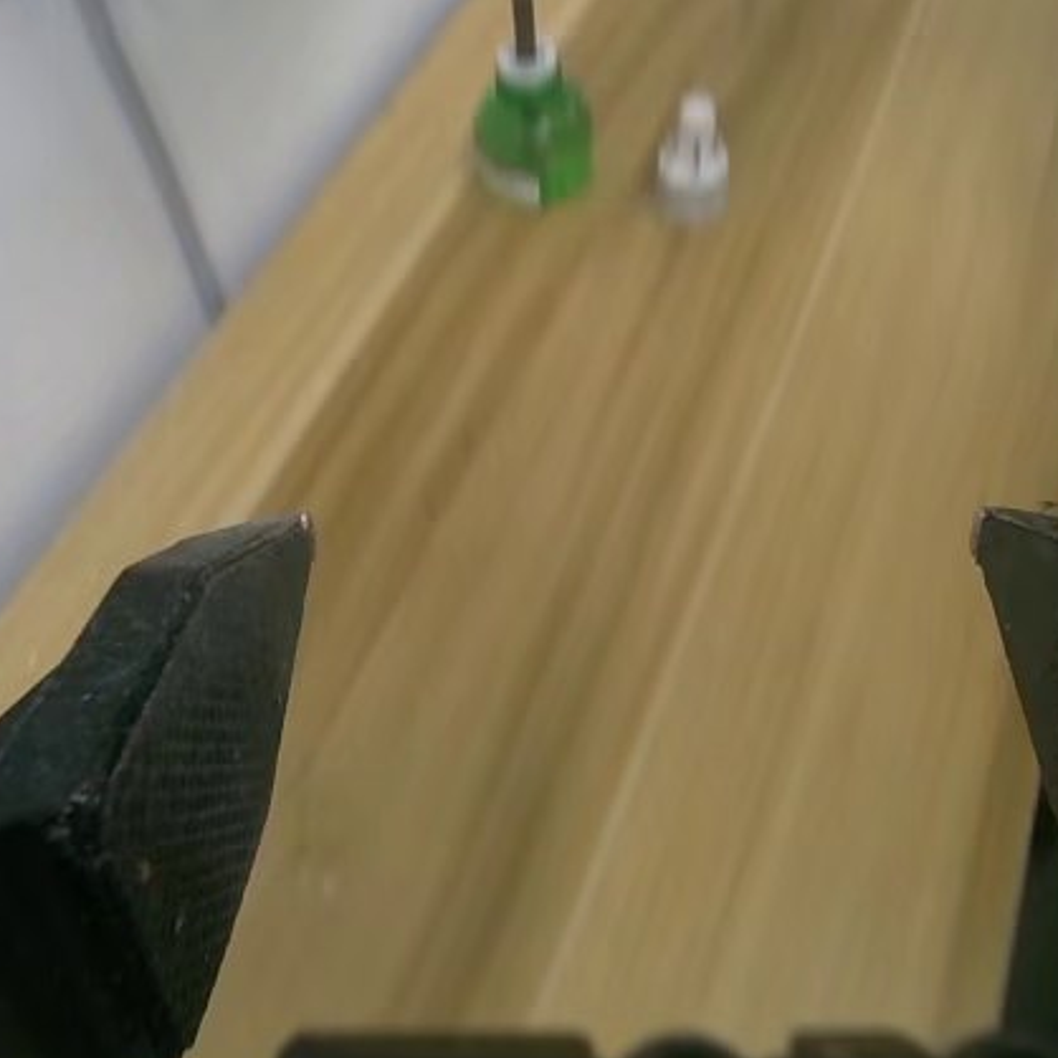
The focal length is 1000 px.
Using the camera axes x right, y down, z forward, what are the x, y, z coordinates of the green bottle in centimetres?
-0.6, -11.8, 34.9

